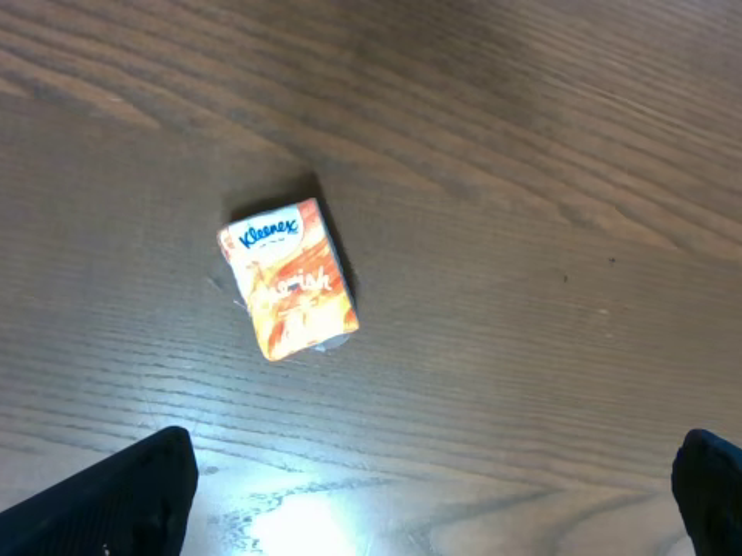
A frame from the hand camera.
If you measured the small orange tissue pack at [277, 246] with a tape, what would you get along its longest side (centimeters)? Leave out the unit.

7.4

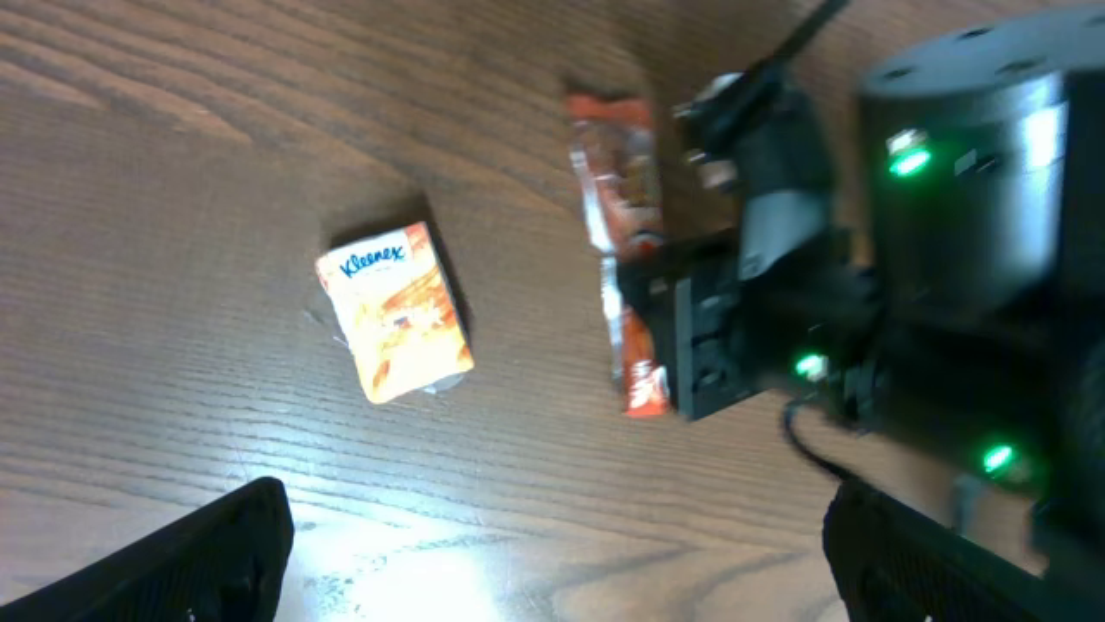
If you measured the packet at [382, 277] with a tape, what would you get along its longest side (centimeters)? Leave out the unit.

7.3

